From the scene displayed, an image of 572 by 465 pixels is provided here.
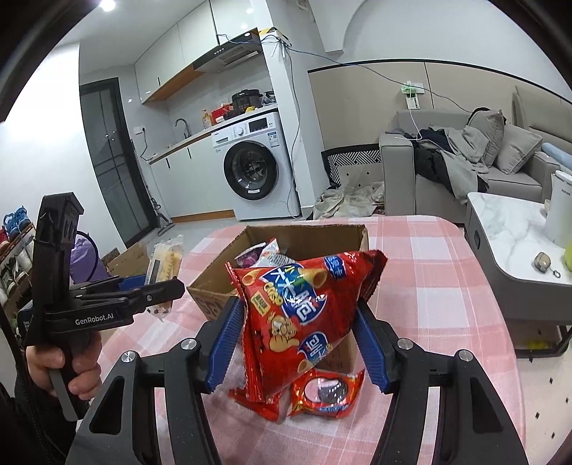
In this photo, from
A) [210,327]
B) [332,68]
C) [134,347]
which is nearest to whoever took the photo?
[210,327]

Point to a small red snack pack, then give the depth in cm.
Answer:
(327,393), 20.8 cm

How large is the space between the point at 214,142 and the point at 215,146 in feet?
0.125

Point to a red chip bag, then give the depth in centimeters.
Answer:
(304, 315), 10.3 centimeters

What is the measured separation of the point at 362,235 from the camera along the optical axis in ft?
1.079

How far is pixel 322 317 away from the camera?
0.344ft

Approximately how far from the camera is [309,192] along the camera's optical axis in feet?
6.943

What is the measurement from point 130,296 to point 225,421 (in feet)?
0.732

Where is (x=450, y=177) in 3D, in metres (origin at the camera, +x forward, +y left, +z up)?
(1.127, -1.015, 0.458)

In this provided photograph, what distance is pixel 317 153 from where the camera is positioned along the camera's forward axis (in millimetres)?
2332

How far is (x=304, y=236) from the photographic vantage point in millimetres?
379

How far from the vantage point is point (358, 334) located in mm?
101

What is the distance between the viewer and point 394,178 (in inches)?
52.86

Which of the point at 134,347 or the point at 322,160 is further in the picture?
the point at 322,160

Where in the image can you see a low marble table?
(511, 233)

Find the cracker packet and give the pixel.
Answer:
(166, 261)

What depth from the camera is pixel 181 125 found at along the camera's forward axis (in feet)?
9.155

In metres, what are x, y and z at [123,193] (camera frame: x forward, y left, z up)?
(2.328, 2.468, 0.773)

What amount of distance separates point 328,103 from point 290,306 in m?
2.853

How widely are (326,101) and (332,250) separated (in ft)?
8.660

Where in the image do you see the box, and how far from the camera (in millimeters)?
(222, 286), 349 millimeters

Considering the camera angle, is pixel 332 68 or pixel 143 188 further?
pixel 143 188
